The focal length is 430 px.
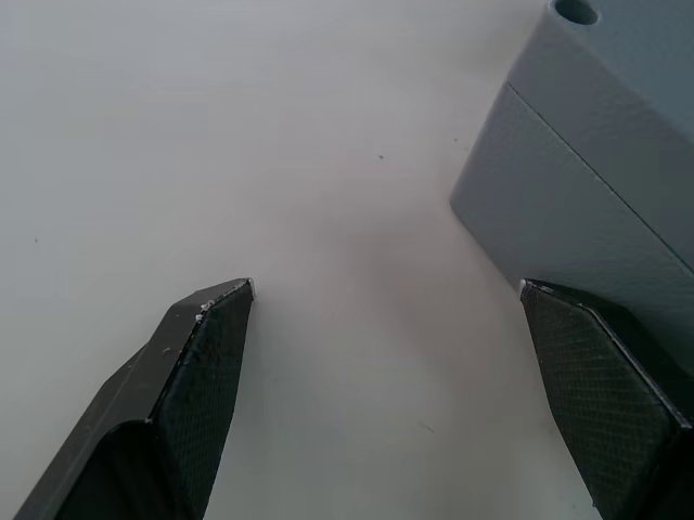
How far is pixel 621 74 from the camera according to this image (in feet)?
0.21

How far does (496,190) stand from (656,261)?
3.5cm

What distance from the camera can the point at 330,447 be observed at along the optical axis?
87mm

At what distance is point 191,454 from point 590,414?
0.06 m

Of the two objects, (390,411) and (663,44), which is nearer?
(663,44)

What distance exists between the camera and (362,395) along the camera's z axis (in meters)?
0.09

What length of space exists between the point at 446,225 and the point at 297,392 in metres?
0.06

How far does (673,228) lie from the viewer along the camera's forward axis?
0.219 ft

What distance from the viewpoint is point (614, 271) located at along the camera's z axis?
8.0 centimetres

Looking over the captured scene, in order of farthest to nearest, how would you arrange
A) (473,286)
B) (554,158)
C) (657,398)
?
(473,286), (554,158), (657,398)

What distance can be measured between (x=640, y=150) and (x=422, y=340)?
5.7 cm

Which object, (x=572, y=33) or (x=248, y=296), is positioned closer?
(x=572, y=33)

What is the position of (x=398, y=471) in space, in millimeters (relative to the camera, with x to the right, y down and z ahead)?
(10, 43, 86)

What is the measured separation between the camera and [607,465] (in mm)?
65

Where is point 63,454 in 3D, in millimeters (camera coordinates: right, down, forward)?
(-36, 25, 53)

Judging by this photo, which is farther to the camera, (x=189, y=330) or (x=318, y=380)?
(x=318, y=380)

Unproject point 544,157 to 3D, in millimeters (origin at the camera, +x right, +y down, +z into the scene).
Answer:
(37, -19, 80)

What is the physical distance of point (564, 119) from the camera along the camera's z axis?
0.07 m

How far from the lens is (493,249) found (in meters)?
0.11

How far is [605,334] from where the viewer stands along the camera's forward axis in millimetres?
66

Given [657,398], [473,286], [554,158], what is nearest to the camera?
[657,398]

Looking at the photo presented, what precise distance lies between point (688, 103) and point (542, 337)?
0.05 meters

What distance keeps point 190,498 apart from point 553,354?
0.07 meters
